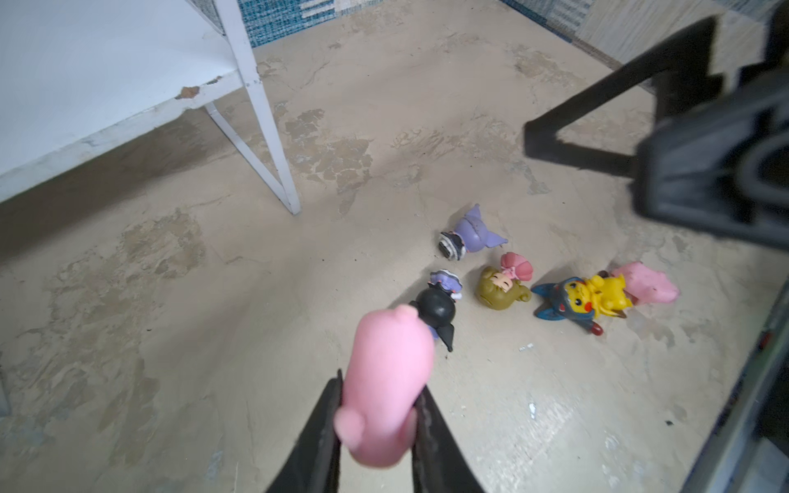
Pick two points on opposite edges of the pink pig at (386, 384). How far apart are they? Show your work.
True size ~ 2.2 cm
Edge pixels: (346, 375), (419, 393)
Size in pixels = sqrt((419 - 346)**2 + (393 - 375)**2) = 75 px
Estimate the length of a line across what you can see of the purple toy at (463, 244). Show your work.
True size ~ 5.0 cm
Edge pixels: (447, 258), (486, 227)
Size in pixels = sqrt((486 - 447)**2 + (258 - 227)**2) = 50 px
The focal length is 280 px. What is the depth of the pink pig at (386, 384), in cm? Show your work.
Depth = focal length * true size / size in pixels = 280 * 2.2 / 75 = 8.2 cm
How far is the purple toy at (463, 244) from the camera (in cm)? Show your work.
Depth = focal length * true size / size in pixels = 280 * 5.0 / 50 = 28.0 cm
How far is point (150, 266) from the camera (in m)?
0.284
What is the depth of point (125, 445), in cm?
21.8
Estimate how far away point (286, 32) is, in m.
0.503
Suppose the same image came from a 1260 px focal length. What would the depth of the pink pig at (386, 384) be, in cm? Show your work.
Depth = focal length * true size / size in pixels = 1260 * 2.2 / 75 = 37.0 cm
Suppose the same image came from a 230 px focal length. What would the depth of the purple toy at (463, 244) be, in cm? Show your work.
Depth = focal length * true size / size in pixels = 230 * 5.0 / 50 = 23.0 cm
